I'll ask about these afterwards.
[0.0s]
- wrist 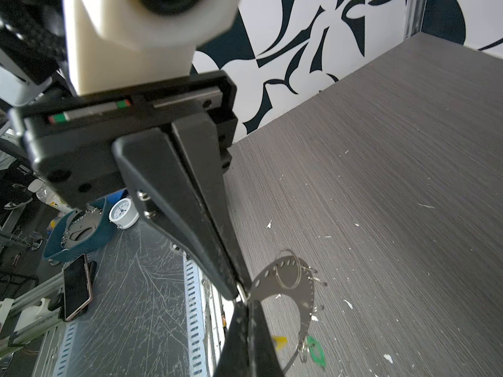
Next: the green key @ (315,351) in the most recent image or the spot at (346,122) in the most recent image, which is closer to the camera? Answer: green key @ (315,351) in the most recent image
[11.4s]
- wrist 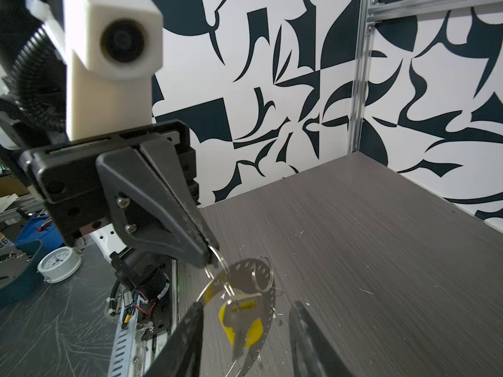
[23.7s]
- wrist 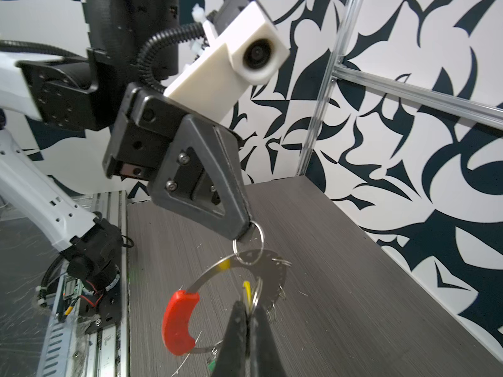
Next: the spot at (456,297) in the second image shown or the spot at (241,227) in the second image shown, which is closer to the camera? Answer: spot at (456,297) in the second image shown
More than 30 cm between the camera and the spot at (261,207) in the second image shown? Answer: Yep
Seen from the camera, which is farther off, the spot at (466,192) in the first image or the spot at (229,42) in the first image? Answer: spot at (229,42) in the first image
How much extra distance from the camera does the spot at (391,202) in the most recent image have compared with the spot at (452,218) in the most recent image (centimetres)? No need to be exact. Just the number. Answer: 13
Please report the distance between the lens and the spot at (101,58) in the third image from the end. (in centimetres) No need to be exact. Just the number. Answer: 8
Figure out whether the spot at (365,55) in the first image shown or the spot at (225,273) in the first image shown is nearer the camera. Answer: spot at (225,273) in the first image shown
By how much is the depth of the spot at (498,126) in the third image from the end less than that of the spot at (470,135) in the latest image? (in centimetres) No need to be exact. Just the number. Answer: 9
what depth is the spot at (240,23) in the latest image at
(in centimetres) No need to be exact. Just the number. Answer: 12
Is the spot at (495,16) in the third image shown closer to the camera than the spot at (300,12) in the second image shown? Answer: Yep
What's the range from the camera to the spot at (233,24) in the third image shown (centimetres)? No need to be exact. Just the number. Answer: 13
